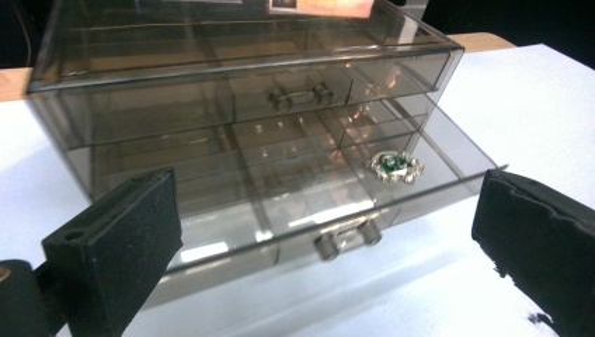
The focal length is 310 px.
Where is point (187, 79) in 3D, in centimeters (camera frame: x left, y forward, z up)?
(5.0, 13.8, 4.1)

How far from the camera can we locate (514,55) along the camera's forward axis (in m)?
0.471

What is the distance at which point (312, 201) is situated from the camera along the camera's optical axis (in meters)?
0.225

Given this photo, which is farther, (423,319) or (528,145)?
(528,145)

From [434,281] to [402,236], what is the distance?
35 mm

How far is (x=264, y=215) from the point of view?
8.38 inches

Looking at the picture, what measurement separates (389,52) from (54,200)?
23.7 centimetres

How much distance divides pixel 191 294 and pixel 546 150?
354 mm

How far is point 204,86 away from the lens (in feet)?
0.470

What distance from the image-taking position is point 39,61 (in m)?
0.130

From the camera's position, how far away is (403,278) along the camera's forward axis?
0.639 ft

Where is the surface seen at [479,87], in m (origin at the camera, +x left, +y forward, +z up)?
(-0.230, 0.383, 0.103)

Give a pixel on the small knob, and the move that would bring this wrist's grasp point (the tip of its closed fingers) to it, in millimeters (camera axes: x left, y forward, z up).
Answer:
[347,239], offset (-16, 42, -29)

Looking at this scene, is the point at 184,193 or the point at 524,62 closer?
the point at 184,193

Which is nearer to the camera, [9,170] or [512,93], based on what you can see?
[9,170]

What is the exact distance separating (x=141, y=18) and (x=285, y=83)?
139mm

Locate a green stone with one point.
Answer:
[393,167]

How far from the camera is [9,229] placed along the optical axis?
186 mm

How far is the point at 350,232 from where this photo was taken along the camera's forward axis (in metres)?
0.157
